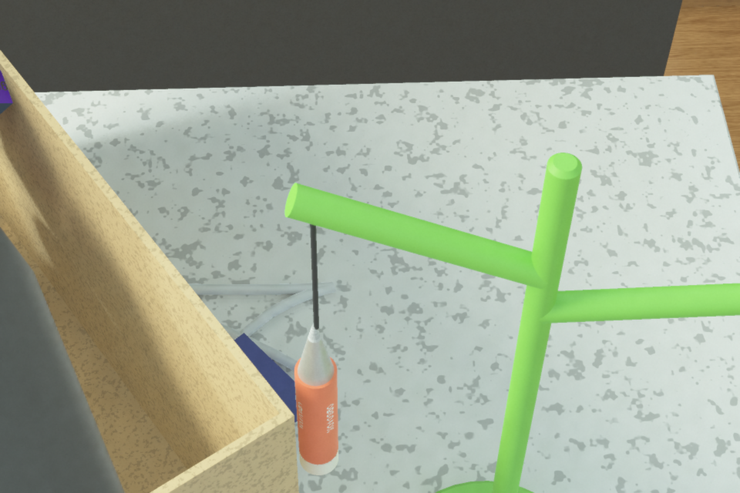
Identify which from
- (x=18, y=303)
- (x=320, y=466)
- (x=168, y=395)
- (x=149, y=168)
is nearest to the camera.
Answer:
(x=18, y=303)

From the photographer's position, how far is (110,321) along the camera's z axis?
0.82 metres

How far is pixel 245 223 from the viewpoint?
3.129 feet

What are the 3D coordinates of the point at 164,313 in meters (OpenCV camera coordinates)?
(-0.101, 0.033, 0.698)

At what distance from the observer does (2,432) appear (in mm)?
236

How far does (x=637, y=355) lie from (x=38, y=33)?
566 mm

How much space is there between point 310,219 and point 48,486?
0.998ft

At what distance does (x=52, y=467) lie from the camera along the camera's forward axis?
240mm

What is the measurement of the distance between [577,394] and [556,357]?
0.095 feet

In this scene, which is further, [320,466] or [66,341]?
[66,341]

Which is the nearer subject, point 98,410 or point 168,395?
point 168,395

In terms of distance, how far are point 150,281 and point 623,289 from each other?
0.24 meters

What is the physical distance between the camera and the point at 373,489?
2.737 feet

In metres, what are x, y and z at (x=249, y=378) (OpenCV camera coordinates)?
(-0.053, 0.058, 0.625)

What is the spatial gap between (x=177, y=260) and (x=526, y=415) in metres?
0.36

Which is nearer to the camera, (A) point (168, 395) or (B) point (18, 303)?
(B) point (18, 303)

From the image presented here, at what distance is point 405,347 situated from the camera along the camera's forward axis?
2.936 feet

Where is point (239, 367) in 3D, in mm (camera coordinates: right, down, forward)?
(-58, 54, 630)

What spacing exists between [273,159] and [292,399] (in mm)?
213

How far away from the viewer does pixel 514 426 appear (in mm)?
651

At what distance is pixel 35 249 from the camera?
904mm

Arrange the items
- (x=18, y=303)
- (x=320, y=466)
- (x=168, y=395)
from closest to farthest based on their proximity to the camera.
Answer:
(x=18, y=303) < (x=320, y=466) < (x=168, y=395)

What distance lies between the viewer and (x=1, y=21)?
114.8cm
